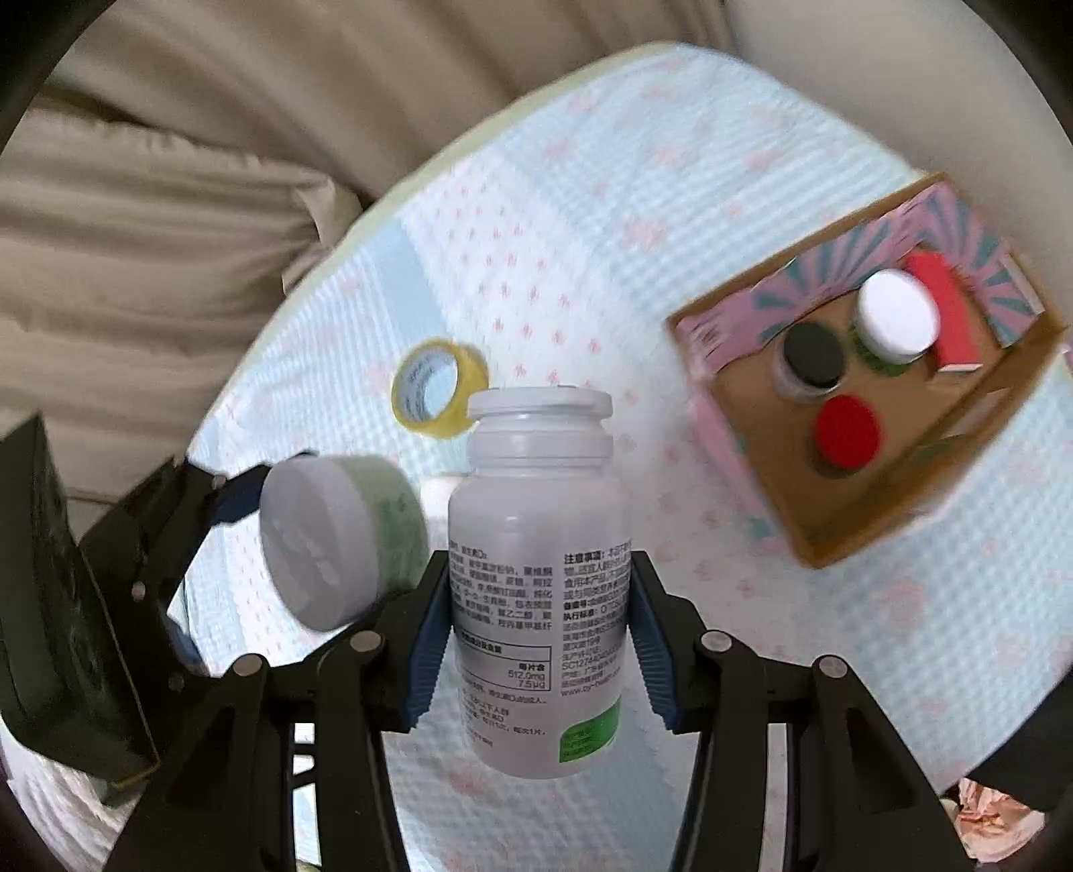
yellow tape roll position in the image: x=436, y=390
